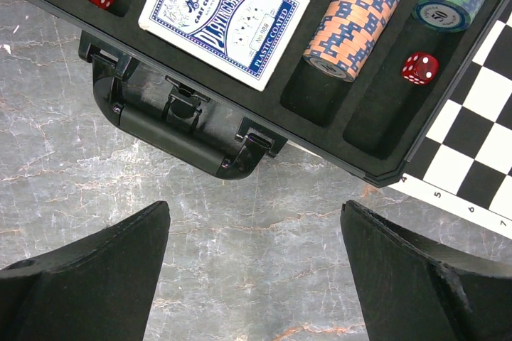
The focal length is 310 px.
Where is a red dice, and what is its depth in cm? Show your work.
Pixel: (422, 65)
Edge pixels: (406, 61), (434, 75)
Size in pixels = √((434 − 406)² + (75 − 61)²) = 31 px
True size ≈ 2.3 cm
Depth = focal length × true size / size in pixels = 310 × 2.3 / 31 = 23.0 cm
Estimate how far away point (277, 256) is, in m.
0.29
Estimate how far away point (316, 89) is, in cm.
23.6
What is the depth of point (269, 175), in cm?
27.9
